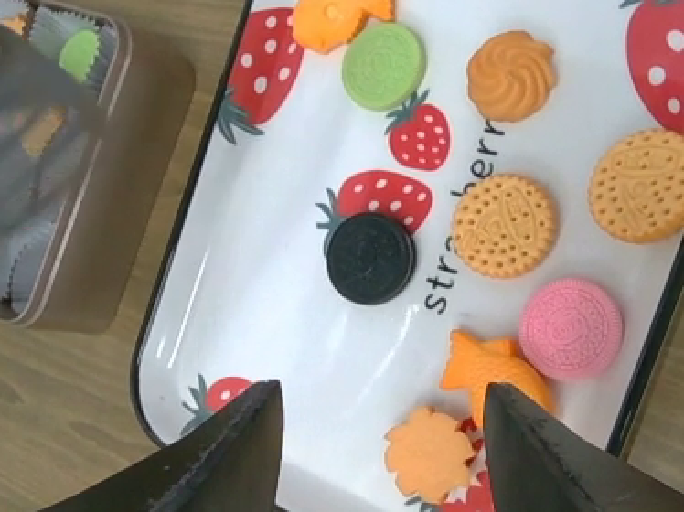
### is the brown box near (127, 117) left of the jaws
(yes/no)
yes

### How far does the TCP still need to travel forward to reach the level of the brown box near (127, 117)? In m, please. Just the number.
0.254

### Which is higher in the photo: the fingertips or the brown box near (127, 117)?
the brown box near (127, 117)

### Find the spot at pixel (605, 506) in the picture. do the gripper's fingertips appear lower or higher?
higher

